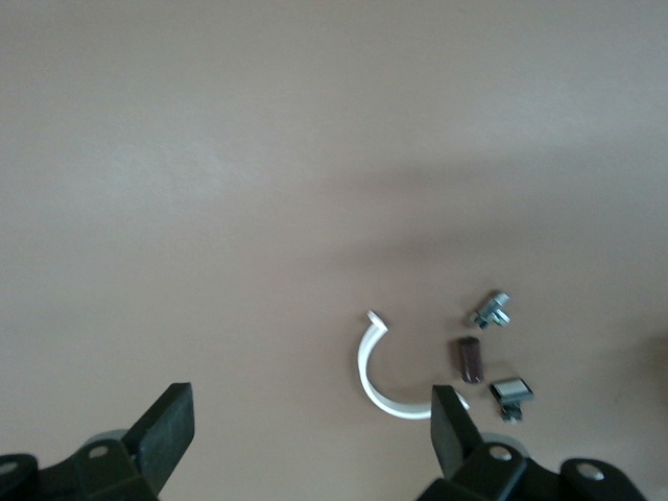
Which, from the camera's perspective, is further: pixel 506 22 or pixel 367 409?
pixel 367 409

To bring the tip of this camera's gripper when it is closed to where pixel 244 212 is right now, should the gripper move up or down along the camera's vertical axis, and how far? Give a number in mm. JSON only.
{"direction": "up", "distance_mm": 118}

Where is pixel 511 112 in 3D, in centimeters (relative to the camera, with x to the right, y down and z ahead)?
(22.7, -18.6, 52.3)

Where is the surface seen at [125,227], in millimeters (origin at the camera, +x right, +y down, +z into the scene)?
(-278, -37, 529)

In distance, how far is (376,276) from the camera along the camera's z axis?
0.559 meters

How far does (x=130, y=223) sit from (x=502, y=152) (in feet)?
1.637

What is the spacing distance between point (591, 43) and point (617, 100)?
0.082 metres

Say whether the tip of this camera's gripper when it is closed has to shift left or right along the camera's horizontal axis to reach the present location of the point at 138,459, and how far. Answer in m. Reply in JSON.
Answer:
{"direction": "left", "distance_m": 0.045}

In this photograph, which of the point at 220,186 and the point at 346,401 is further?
the point at 346,401

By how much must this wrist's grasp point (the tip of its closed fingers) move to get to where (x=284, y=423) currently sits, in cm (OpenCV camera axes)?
(-6.8, 18.8, 43.4)

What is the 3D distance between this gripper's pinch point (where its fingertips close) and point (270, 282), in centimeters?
39.9

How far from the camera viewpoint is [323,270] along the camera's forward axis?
55.4 cm

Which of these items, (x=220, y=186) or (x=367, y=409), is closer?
(x=220, y=186)

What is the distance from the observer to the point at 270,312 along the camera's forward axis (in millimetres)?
563

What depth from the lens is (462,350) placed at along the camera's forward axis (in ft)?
1.859

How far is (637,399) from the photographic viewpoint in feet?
2.031

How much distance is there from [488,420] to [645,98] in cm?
49.7

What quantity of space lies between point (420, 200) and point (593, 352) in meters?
0.352

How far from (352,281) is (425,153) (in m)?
0.196

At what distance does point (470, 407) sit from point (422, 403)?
7.4cm

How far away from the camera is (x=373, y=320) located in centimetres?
55.1

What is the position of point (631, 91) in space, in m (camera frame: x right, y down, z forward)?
(0.386, -0.214, 0.525)

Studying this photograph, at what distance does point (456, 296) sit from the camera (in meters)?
0.571

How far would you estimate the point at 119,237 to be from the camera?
532 millimetres

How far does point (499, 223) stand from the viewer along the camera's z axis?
21.76 inches
